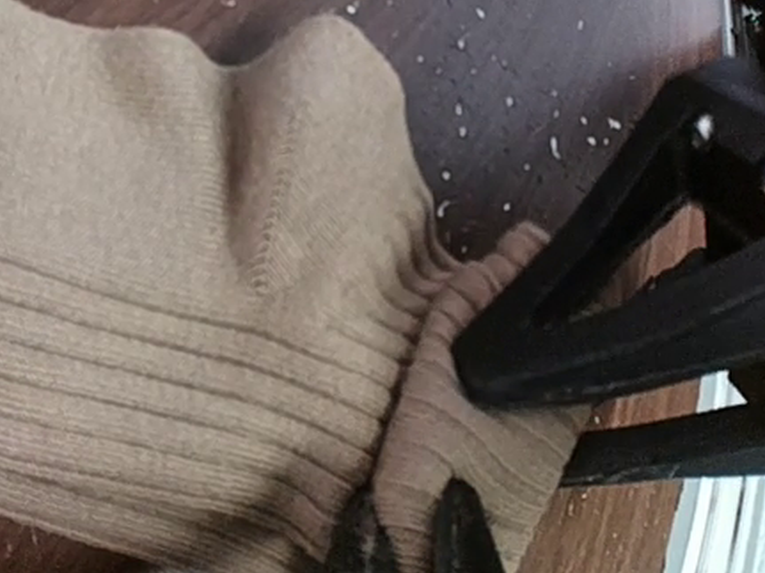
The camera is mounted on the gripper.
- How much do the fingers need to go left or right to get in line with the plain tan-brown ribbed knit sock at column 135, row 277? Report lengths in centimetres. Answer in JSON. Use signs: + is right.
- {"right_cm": -4.0}
